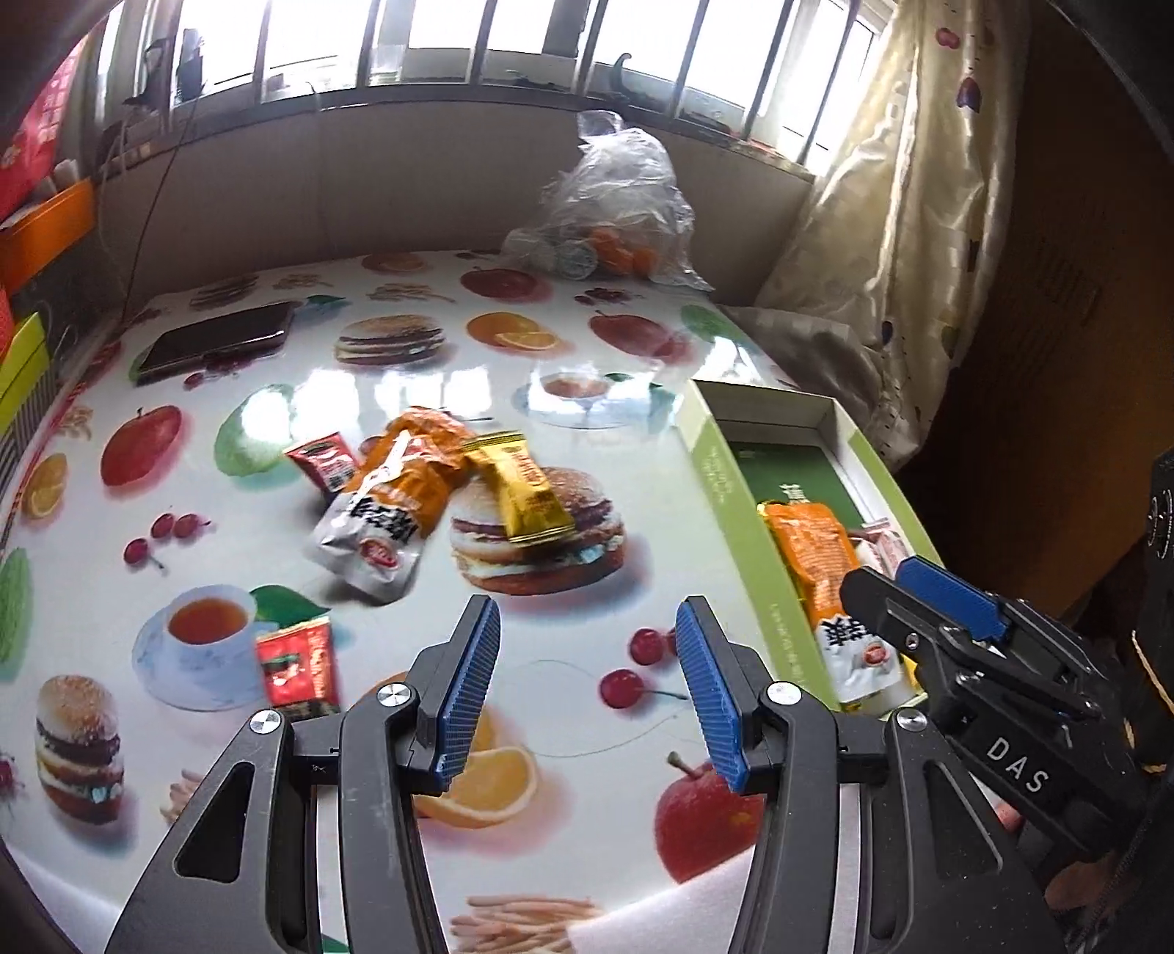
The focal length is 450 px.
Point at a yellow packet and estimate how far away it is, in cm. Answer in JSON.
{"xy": [532, 511], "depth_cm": 22.5}
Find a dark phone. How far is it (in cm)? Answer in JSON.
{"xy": [254, 329], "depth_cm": 29.8}
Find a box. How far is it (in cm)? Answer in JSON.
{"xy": [813, 432], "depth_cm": 35.1}
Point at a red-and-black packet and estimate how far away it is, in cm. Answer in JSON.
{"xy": [295, 657], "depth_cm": 15.6}
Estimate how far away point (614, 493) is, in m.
0.267
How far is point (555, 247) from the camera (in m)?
0.454
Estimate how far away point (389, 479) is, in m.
0.222
